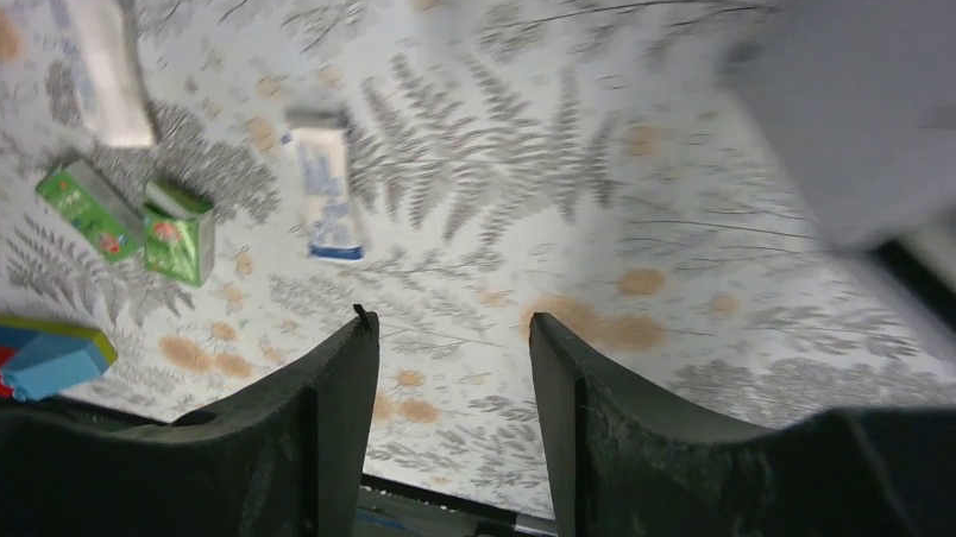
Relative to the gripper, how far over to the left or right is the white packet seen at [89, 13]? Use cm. left 15.9 centimeters
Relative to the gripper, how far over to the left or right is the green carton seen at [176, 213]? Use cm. left 15.3 centimeters
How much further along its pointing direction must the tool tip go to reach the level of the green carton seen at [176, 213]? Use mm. roughly 116 millimeters
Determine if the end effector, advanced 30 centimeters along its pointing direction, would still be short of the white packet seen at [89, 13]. no
